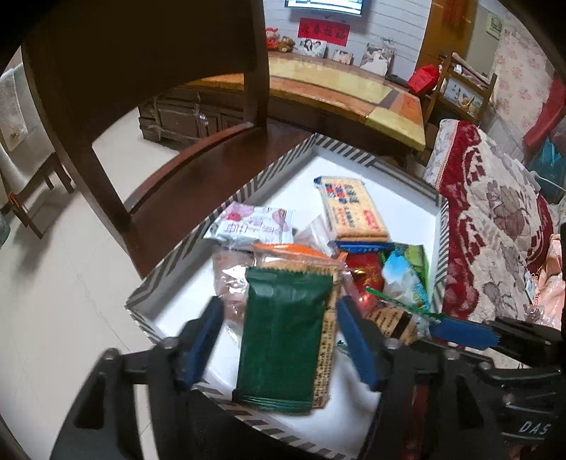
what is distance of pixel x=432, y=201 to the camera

About 25.3 centimeters.

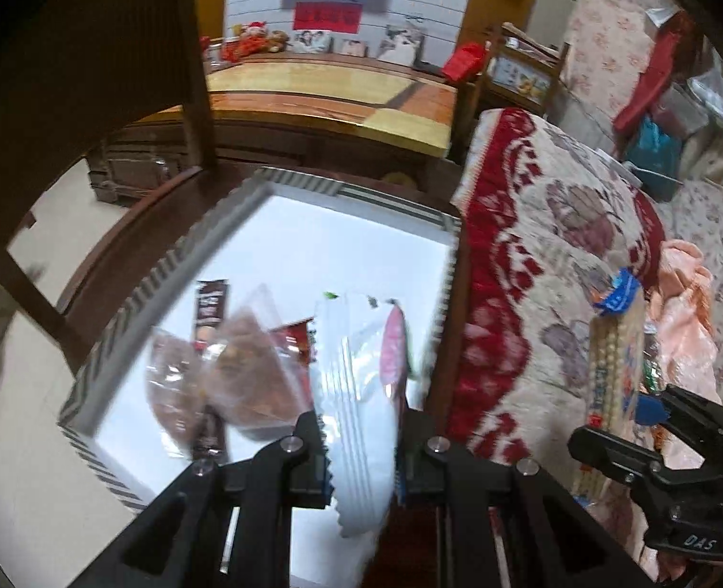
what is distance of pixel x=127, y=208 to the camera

About 89.7 centimeters.

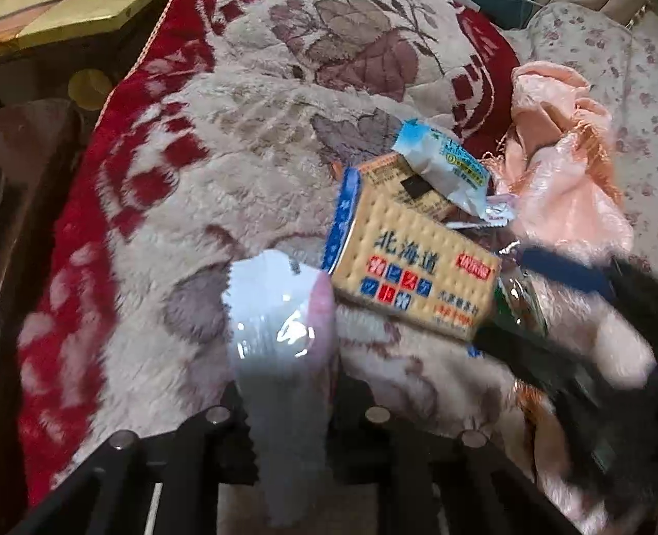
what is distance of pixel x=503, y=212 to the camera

About 20.7 centimeters.

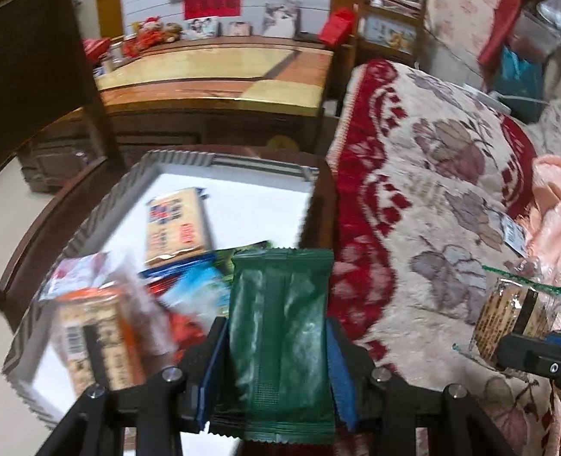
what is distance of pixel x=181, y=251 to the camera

About 20.8 centimeters.

